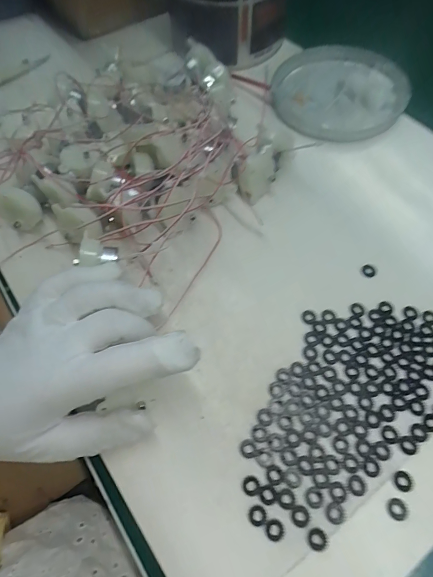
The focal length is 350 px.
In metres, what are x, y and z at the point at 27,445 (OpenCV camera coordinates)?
(-0.104, 0.087, 0.194)

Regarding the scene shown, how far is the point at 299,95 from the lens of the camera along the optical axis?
362 millimetres

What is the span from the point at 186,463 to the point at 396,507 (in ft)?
0.391

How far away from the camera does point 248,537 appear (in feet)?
0.628

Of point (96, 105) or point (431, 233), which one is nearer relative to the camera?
point (431, 233)

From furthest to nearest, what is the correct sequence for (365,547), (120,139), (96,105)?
1. (96,105)
2. (120,139)
3. (365,547)

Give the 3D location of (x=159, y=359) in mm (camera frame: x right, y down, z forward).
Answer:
(-30, 38, 188)

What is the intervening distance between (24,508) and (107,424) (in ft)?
0.709

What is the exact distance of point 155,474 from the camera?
0.206m

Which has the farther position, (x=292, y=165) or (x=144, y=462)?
(x=292, y=165)

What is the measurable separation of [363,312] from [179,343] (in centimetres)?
13.8

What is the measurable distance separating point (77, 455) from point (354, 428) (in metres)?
0.164

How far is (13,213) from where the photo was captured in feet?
0.892

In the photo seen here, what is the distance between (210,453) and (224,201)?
191 millimetres

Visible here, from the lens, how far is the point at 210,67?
341 mm

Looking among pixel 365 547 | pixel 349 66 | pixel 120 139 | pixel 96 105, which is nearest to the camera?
pixel 365 547

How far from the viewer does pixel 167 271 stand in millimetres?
267

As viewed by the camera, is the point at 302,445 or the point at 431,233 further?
the point at 431,233

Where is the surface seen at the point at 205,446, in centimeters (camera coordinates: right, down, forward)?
(-0.7, 9.5, 21.1)

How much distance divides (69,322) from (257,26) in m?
0.355

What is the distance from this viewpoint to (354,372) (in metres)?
0.231

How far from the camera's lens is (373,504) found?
19.6 centimetres

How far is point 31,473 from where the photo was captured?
32.9 centimetres
